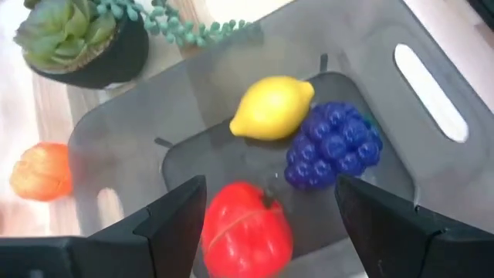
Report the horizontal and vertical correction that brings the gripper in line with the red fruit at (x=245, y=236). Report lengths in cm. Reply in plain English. Needs 1.2 centimetres to the left and 4.1 centimetres down to point at the red fruit at (x=245, y=236).
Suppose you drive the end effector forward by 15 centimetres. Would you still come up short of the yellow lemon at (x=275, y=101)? no
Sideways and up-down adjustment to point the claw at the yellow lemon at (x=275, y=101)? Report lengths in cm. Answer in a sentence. Go 0.7 centimetres to the right and 2.2 centimetres up.
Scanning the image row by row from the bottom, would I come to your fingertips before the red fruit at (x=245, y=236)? No.
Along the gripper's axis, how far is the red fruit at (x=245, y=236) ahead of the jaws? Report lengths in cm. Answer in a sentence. I'd say 1.4 centimetres.
